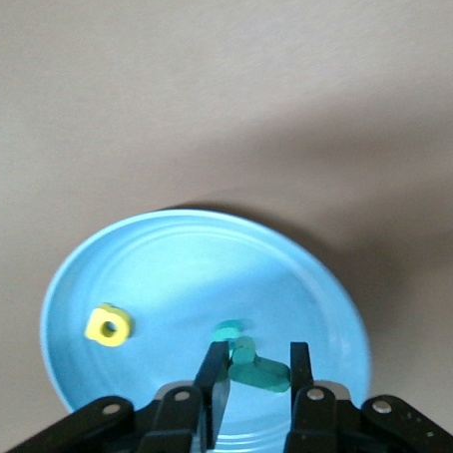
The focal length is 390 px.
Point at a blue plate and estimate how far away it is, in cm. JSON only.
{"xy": [187, 270], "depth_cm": 22.8}
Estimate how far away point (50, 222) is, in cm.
23.5
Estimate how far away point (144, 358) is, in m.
0.252
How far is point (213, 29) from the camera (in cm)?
19.3
